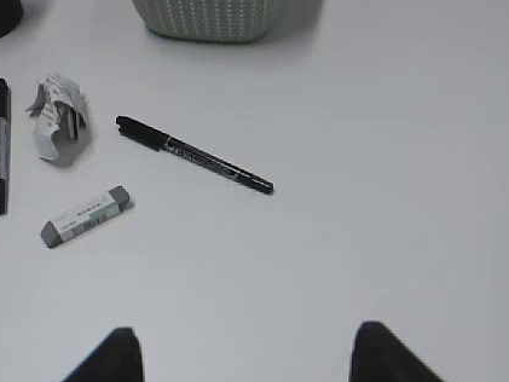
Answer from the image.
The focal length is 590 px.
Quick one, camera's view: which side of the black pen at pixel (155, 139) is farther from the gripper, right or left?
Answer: Left
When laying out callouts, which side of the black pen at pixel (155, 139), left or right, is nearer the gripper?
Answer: Right
